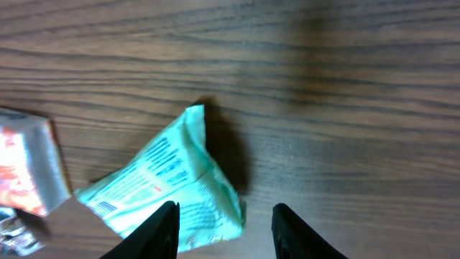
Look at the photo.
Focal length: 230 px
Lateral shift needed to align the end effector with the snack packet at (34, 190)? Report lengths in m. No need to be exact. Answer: Left: 0.14 meters
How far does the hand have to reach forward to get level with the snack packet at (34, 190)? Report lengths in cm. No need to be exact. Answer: 6 centimeters
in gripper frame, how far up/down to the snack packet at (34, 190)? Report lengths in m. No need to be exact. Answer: Down: 0.04 meters
